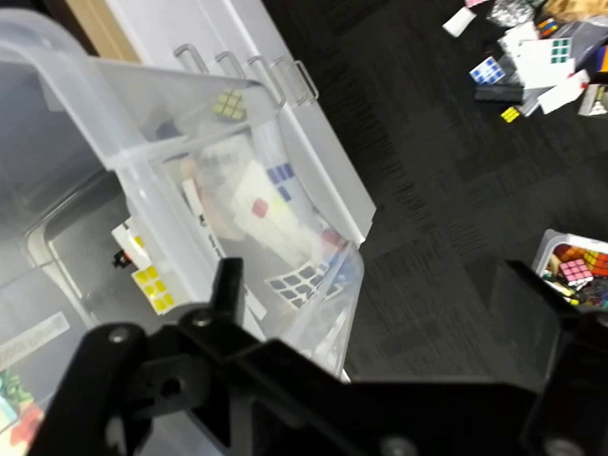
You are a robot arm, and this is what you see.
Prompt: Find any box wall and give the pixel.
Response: column 84, row 108

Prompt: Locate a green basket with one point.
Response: not visible

